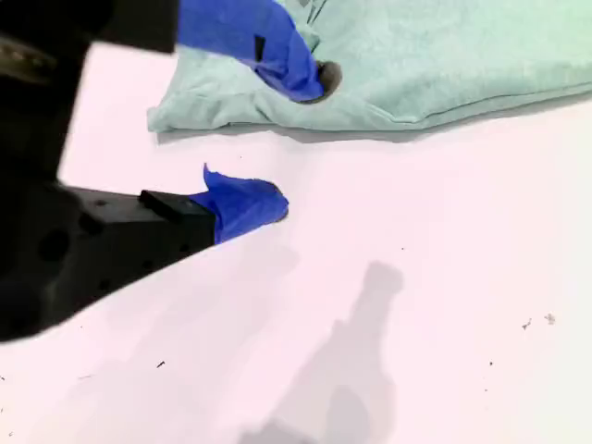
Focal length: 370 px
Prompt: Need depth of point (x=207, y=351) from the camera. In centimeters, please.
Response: around 17.1 cm

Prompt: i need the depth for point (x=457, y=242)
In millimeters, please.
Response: around 136 mm

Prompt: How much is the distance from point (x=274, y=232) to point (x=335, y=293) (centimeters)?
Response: around 5.0 cm

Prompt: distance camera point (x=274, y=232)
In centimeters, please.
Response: around 18.5 cm

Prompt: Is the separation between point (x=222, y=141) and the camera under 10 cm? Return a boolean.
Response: false

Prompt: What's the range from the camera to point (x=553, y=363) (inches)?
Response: around 4.1 in

